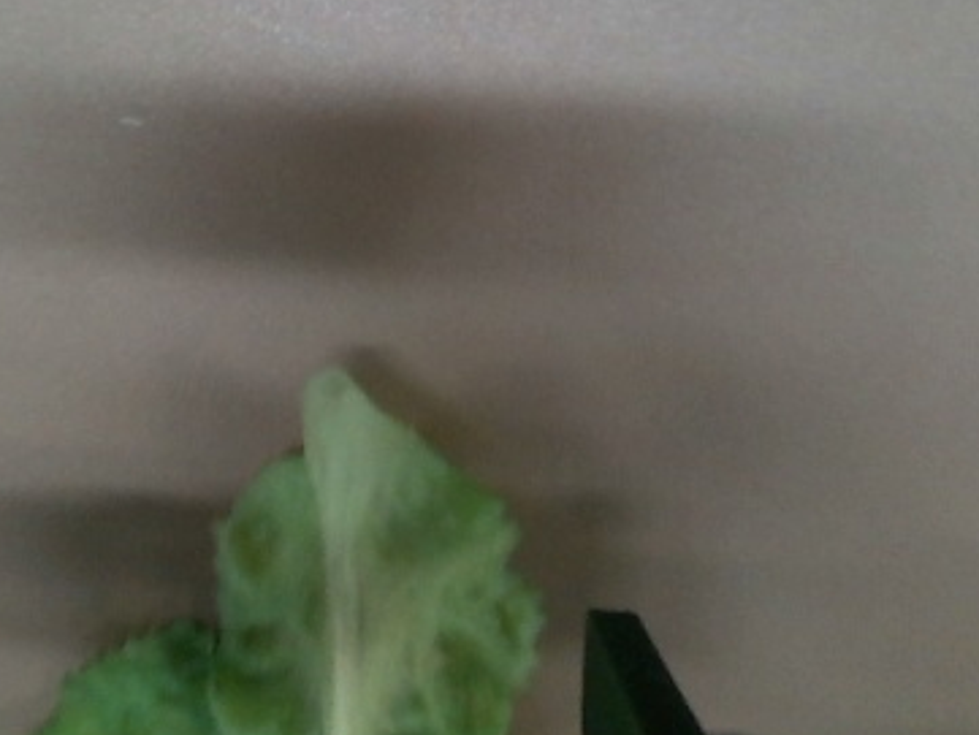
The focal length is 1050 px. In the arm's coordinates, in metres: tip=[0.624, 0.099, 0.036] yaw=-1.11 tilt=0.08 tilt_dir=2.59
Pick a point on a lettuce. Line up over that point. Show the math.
Lettuce: at (305, 728)
Going straight down, the gripper lands at: (303, 559)
Offset right in the image ~ 0.000 m
Offset up in the image ~ -0.032 m
Image right, in the arm's axes = (cos(yaw), sin(yaw)) = (cos(-1.11), sin(-1.11)) = (0.445, -0.896)
Image up, in the arm's axes = (-sin(yaw), cos(yaw)) = (0.896, 0.445)
Move = offset right * image right + offset up * image up = 0.000 * (0.445, -0.896) + (-0.032) * (0.896, 0.445) = (-0.029, -0.014) m
Goal = tip + move = (0.624, 0.099) + (-0.029, -0.014) = (0.595, 0.085) m
Length of the move = sqrt((-0.029)**2 + (-0.014)**2) = 0.032 m
Lined up already (within 0.02 m)? 0.032 >= 0.02, so no
